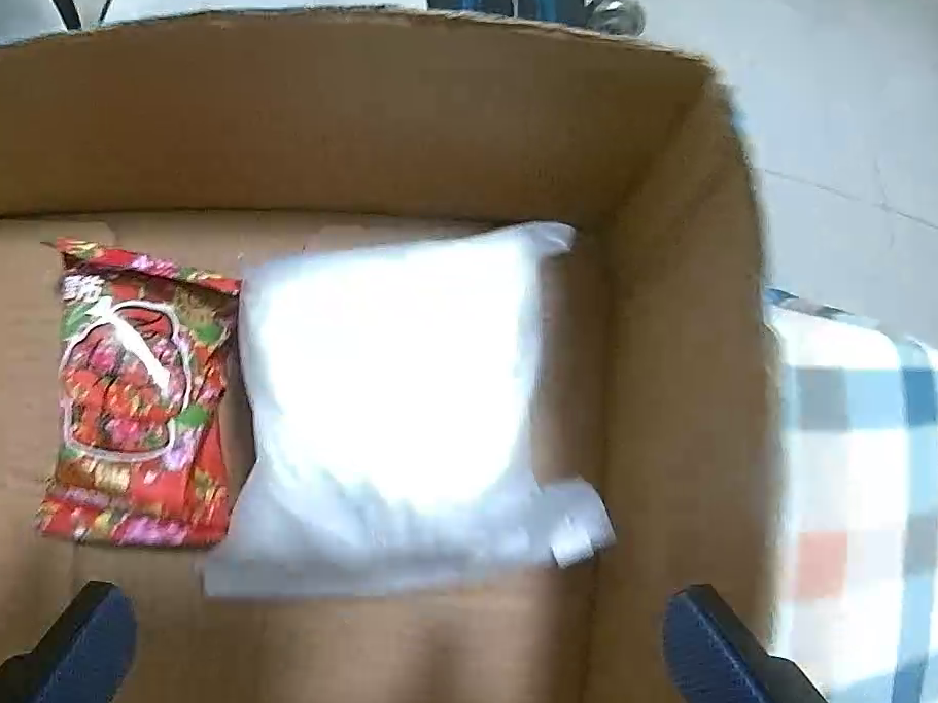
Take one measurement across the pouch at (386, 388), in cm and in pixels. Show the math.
Actual size ≈ 9.9 cm
Edge pixels: (369, 248), (412, 590)
Size in pixels = √((412 − 369)² + (590 − 248)²) = 345 px
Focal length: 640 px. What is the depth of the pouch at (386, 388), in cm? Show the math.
Distance from the camera = focal length × actual size / size in pixels = 640 × 9.9 / 345 = 18.4 cm
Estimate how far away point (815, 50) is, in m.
1.071
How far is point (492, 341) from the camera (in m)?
0.177
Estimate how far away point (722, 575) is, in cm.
11.5
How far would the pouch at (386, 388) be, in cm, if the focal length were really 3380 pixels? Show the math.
Distance from the camera = focal length × actual size / size in pixels = 3380 × 9.9 / 345 = 97.0 cm
